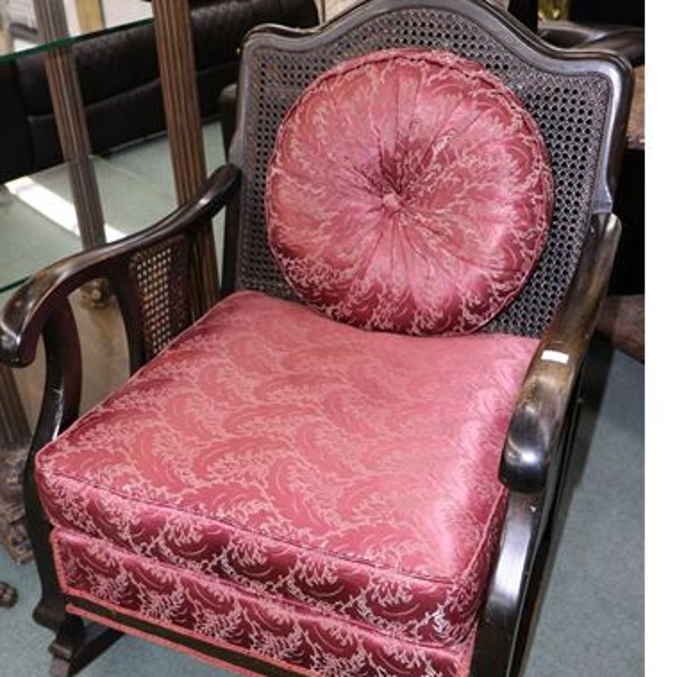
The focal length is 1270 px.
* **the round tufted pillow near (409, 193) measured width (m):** 0.40
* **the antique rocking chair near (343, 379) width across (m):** 0.72
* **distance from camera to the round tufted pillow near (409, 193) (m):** 1.73
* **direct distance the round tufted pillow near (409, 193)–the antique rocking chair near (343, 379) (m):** 0.28
